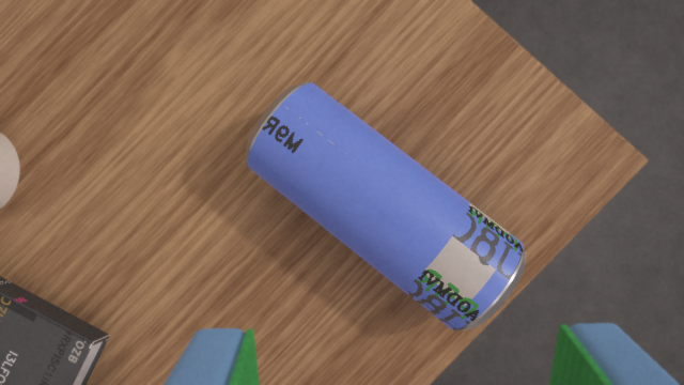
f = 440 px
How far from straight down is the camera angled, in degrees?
5°

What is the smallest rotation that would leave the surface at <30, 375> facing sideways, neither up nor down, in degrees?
90°

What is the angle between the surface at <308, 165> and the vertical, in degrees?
73°

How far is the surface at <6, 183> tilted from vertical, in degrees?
2°

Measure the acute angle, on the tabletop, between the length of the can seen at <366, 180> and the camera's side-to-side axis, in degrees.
38°

